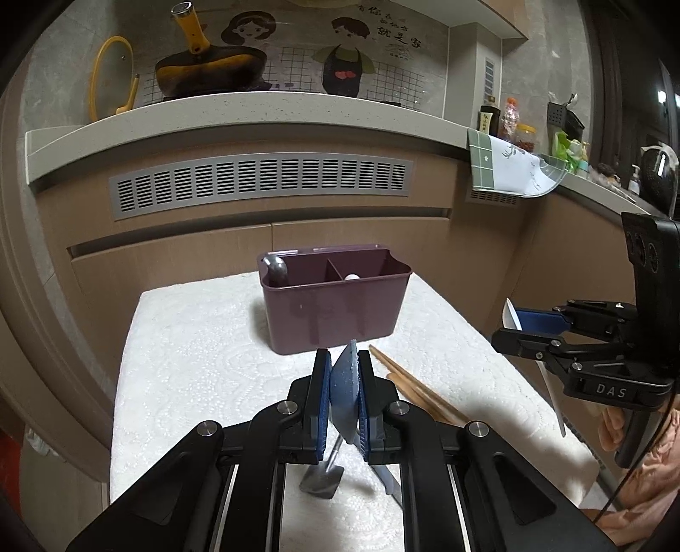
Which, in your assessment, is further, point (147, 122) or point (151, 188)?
point (151, 188)

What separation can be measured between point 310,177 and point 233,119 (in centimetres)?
17.6

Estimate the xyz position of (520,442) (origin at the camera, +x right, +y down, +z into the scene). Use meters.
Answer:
(0.214, 0.185, 0.215)

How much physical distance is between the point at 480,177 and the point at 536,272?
479 mm

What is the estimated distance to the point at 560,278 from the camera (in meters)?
0.64

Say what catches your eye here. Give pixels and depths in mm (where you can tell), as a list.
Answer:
- blue spoon [345,391]
- cloth-covered table [191,361]: 291 mm

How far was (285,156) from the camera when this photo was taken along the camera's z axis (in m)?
0.40

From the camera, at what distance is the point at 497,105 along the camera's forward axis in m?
0.77

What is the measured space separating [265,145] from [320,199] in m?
0.14

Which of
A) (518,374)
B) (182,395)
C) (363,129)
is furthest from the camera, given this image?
(363,129)

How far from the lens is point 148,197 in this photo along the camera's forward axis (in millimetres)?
336

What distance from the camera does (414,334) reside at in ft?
1.24

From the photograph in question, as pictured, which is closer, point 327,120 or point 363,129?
point 327,120

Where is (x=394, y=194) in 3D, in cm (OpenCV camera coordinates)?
(11.2, -19.6, 51.9)

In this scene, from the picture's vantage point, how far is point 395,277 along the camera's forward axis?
1.026ft

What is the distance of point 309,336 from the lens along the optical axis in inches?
12.62

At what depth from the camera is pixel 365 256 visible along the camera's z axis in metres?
0.37

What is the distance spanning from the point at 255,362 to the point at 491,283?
865mm
